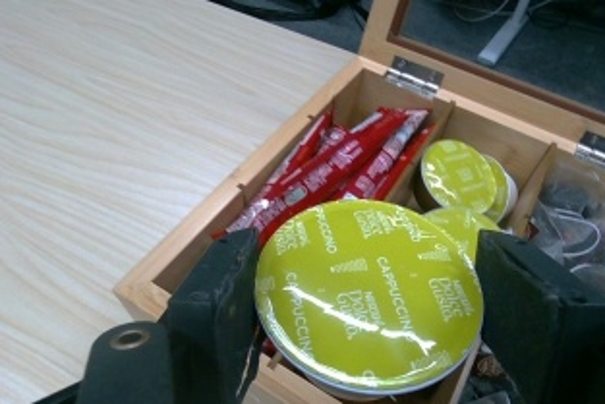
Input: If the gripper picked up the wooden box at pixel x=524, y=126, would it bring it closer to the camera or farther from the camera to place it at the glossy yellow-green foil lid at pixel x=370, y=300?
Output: closer
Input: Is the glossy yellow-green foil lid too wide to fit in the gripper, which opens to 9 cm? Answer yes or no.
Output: no
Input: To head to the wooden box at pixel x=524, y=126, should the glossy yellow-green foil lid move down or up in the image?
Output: up
